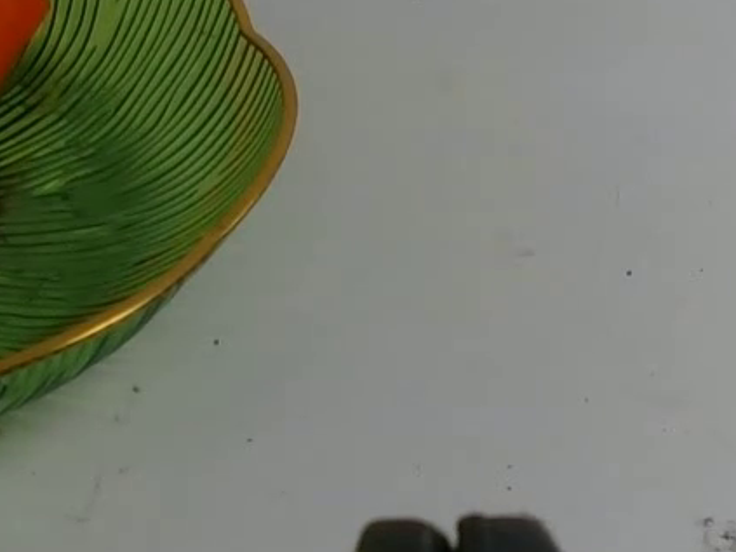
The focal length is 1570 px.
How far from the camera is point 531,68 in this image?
482mm

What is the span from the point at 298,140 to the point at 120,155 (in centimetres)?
5.8

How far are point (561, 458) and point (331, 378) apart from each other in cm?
5.5

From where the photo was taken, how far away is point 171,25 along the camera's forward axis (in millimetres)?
417

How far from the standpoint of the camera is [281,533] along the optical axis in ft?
1.06

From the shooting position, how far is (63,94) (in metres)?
0.43

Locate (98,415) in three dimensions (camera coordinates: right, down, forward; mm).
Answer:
(-59, 30, 346)

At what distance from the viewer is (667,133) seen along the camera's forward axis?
46.0 centimetres

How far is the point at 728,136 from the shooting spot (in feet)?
1.51

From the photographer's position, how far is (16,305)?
36.7 centimetres

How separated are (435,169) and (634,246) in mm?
60

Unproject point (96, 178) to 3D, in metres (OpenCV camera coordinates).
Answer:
(-0.069, -0.025, 0.402)

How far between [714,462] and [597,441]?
0.085ft

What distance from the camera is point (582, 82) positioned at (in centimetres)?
47.9

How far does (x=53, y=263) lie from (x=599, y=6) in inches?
8.84

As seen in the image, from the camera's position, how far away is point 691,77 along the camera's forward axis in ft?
1.59

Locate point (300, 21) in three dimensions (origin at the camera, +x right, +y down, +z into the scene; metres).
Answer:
(-0.021, -0.080, 0.496)

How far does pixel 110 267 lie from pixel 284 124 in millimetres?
53
